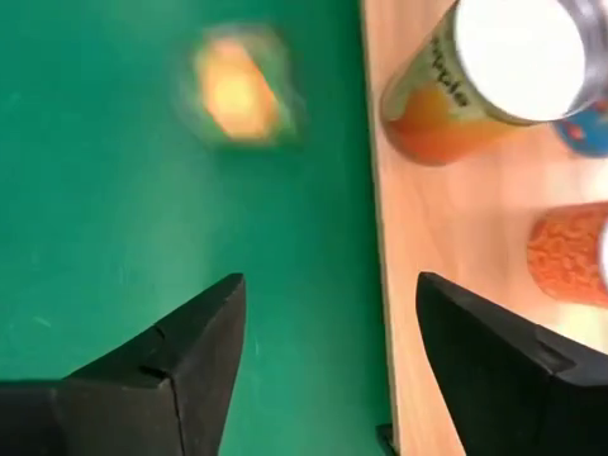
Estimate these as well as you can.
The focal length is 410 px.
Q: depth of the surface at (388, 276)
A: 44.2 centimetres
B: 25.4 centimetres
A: B
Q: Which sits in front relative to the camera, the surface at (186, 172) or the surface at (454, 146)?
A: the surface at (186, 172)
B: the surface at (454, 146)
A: B
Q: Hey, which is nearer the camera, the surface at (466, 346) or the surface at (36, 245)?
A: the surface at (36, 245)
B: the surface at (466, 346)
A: B
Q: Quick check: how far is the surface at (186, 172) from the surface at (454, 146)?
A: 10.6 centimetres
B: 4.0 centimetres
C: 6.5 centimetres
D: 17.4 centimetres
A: D
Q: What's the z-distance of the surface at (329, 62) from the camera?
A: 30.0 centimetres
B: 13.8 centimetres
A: A
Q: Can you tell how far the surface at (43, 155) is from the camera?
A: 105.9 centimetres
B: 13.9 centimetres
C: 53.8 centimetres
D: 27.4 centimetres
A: D
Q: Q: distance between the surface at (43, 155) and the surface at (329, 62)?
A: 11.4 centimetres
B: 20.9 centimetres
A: B
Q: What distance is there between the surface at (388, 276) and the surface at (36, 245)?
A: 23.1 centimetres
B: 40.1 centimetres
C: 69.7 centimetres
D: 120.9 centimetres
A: A
